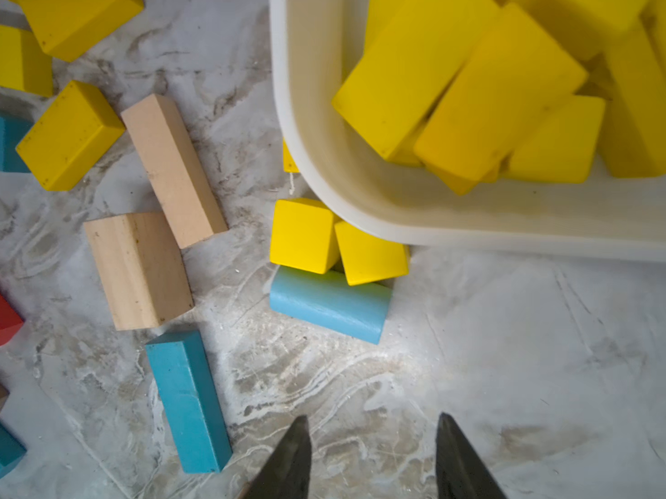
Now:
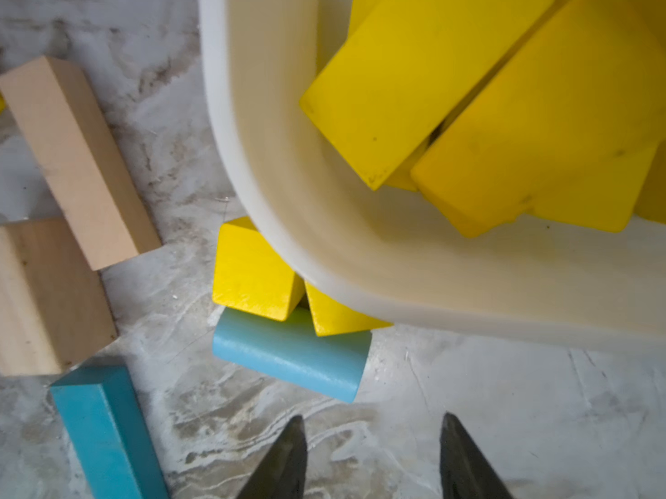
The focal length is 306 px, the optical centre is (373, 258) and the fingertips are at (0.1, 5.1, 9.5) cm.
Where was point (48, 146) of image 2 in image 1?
[153, 157]
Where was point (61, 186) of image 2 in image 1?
[161, 185]
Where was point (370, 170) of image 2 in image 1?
[382, 144]
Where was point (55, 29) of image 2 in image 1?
[157, 75]
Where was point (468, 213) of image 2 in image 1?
[457, 173]
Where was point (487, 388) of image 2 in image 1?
[496, 338]
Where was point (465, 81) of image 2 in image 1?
[444, 74]
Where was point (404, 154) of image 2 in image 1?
[405, 130]
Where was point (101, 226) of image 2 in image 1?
[187, 214]
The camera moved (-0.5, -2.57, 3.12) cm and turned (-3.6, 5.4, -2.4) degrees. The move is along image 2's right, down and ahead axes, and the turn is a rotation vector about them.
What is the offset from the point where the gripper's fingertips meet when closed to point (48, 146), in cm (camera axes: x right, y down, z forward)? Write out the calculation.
Same point in image 1: (153, 157)
Lens distortion: small
With the camera's turn undone = (153, 157) rotated by (3.6, -5.4, 2.4) degrees = (105, 115)
Parallax in x = 105 - 48 = 57 px
Pixels from centre = 105 - 373 = -268 px
Depth = (focal length * move right - pixels from centre * move ahead) / parallax = (306 * (-0.5) - (-268) * 3.12) / 57 = (-153 - (-836.16)) / 57 = 683.16 / 57 = 12.0 cm
Right of the camera ≈ -12.8 cm
Down from the camera ≈ -4.1 cm
From the fingertips = (right, down, depth) - fingertips = (-12.8, -4.1, 12.0) - (0.1, 5.1, 9.5) = (-12.9, -9.2, 2.5) cm
Between the fingers? no
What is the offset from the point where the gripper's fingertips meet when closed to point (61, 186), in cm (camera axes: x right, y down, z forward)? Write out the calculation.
Same point in image 1: (161, 185)
Lens distortion: small
With the camera's turn undone = (161, 185) rotated by (3.6, -5.4, 2.4) degrees = (115, 148)
Parallax in x = 115 - 61 = 54 px
Pixels from centre = 115 - 373 = -258 px
Depth = (focal length * move right - pixels from centre * move ahead) / parallax = (306 * (-0.5) - (-258) * 3.12) / 54 = (-153 - (-804.96)) / 54 = 651.96 / 54 = 12.1 cm
Right of the camera ≈ -12.4 cm
Down from the camera ≈ -2.7 cm
From the fingertips = (right, down, depth) - fingertips = (-12.4, -2.7, 12.1) - (0.1, 5.1, 9.5) = (-12.5, -7.8, 2.6) cm
Between the fingers? no
